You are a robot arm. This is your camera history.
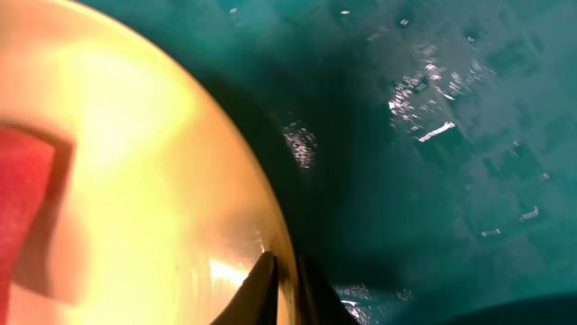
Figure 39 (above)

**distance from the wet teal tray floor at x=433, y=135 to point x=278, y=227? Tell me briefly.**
Approximately 5.5 centimetres.

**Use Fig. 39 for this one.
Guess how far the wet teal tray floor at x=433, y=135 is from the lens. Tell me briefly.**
Maybe 8.5 centimetres.

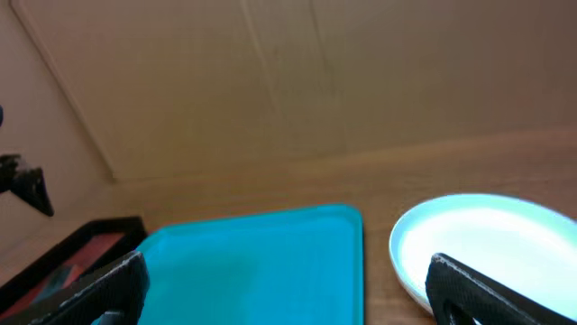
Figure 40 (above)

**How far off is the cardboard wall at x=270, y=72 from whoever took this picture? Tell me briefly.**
The depth is 64.3 centimetres.

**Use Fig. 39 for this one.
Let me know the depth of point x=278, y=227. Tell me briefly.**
Estimated at 9.6 centimetres.

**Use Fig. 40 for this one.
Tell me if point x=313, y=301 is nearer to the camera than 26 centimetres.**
No.

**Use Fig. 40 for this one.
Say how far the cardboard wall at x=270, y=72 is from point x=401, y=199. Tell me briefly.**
The distance is about 38.2 centimetres.

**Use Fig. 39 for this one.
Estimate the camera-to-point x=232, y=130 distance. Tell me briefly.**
I'd estimate 9.6 centimetres.

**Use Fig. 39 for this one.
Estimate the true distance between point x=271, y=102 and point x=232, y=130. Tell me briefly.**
About 1.6 centimetres apart.

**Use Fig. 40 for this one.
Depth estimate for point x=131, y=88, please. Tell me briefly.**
I'd estimate 80.4 centimetres.

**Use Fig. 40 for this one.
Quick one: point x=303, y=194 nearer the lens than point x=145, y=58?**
Yes.

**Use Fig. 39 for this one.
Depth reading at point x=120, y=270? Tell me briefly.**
Its depth is about 11.1 centimetres.

